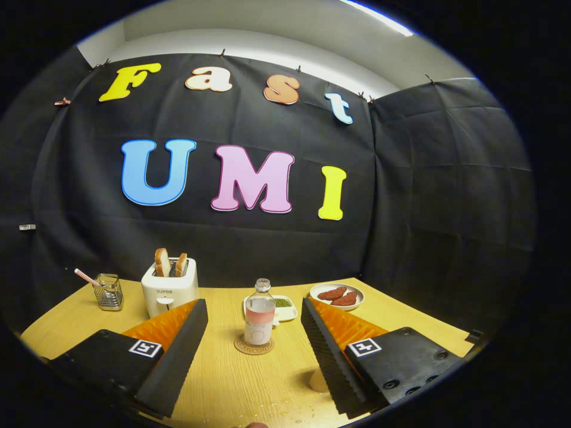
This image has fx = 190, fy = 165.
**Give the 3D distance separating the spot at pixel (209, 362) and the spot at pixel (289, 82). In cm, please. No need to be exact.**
approx. 139 centimeters

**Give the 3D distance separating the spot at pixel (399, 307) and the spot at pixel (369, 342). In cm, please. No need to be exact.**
approx. 67 centimeters

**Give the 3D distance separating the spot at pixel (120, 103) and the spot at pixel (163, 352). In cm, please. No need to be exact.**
approx. 103 centimeters

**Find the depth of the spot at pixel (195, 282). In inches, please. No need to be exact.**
approx. 17 inches

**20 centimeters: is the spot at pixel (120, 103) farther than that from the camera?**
yes

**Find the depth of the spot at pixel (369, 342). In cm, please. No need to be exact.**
approx. 7 centimeters

